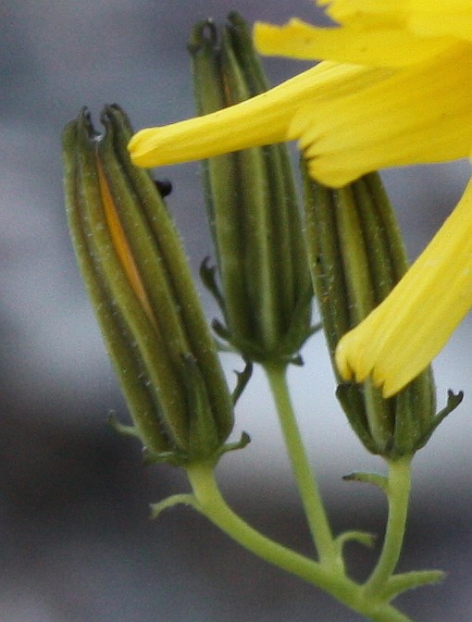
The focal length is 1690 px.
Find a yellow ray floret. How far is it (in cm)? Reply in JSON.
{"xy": [248, 118], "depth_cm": 4.3}
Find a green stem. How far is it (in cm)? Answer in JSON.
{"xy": [303, 470], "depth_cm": 5.2}
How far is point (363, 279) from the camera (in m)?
0.05
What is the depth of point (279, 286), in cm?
5.1
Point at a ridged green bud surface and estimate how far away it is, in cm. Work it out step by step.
Pixel: (143, 295)
Edge pixels: (82, 112), (199, 459)
Apparent span = √((199 - 82)² + (459 - 112)²) = 366 px
True span ≈ 1.1 cm
Depth = focal length · true span / apparent span = 1690 · 1.1 / 366 = 5.1 cm
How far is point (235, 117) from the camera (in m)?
0.04
